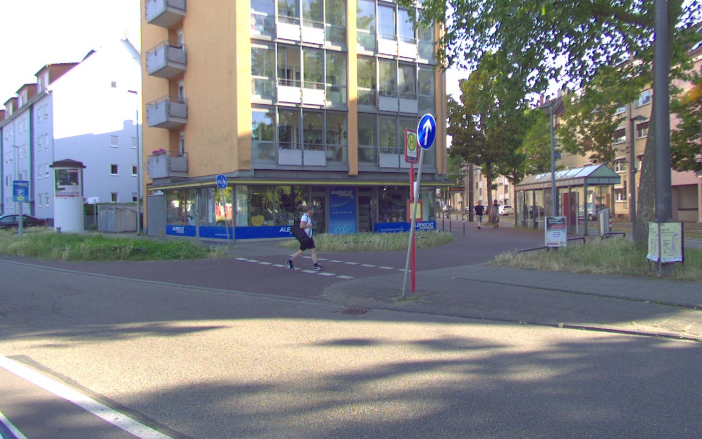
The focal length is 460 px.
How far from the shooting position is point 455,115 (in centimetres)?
3293

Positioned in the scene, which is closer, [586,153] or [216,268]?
[216,268]

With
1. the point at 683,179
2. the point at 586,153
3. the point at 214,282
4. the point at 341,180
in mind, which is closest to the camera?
the point at 214,282

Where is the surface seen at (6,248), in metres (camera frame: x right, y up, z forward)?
(-13.50, -1.08, 18.63)

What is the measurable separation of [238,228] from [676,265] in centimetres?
1659

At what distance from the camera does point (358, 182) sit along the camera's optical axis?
72.2 ft

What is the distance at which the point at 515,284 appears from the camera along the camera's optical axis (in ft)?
31.4

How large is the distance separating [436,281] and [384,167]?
12766 millimetres

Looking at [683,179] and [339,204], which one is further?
[683,179]

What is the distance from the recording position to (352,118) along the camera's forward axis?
21.9 meters

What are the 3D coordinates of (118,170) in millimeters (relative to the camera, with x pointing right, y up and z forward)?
(-23103, 4796, 46714)

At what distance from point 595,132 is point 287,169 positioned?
3293 centimetres

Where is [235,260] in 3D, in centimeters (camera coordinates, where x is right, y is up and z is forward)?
(-366, -125, 1493)

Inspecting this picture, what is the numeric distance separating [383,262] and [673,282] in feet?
23.9

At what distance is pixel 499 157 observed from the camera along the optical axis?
1207 inches

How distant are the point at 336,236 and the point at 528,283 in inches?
413

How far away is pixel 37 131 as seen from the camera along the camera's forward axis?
155 feet

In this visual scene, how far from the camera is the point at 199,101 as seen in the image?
76.2 feet

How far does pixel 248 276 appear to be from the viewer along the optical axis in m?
11.6

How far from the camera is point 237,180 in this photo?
19568mm

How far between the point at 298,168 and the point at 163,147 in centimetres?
1020

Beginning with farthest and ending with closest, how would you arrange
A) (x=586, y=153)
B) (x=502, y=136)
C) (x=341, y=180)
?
(x=586, y=153), (x=502, y=136), (x=341, y=180)

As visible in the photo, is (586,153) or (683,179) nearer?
(683,179)
